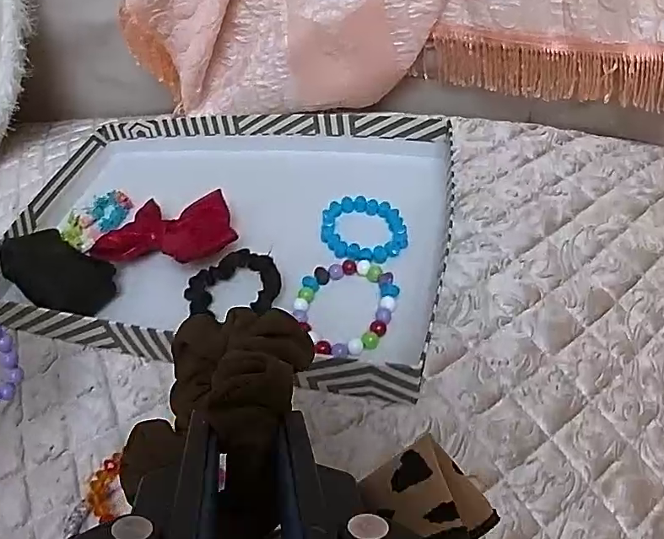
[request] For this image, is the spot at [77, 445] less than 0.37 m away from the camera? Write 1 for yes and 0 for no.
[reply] 1
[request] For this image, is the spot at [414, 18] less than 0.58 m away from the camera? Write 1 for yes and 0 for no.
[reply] 1
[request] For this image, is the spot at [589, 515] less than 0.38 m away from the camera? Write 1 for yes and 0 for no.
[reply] 1
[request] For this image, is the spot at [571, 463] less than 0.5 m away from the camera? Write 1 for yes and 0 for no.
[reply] 1
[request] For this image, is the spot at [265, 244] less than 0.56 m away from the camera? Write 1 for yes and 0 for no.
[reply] 1
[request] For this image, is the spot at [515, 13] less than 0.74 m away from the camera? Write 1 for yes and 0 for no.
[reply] 1
